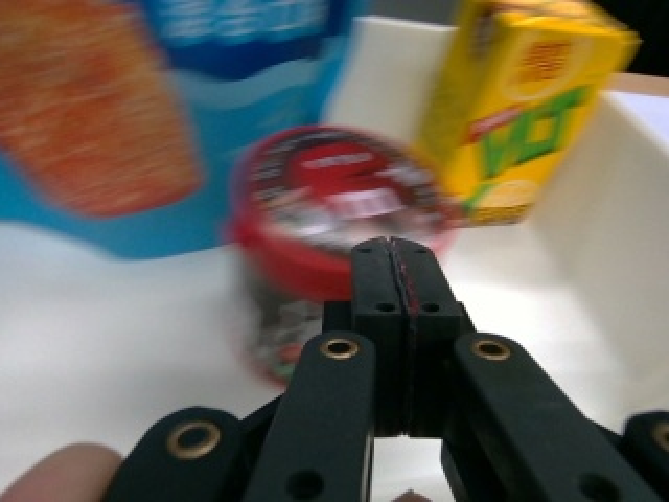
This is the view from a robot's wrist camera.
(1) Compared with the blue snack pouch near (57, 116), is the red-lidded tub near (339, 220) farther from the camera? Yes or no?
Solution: No.
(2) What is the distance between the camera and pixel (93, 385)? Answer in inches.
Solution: Somewhere near 6.1 inches.
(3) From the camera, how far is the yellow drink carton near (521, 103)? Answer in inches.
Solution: Close to 7.6 inches.
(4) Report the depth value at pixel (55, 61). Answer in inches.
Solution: Close to 5.1 inches.
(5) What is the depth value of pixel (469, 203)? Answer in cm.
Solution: Roughly 23.0 centimeters.
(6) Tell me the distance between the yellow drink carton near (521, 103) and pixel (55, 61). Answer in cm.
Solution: Estimated: 17.2 centimeters.
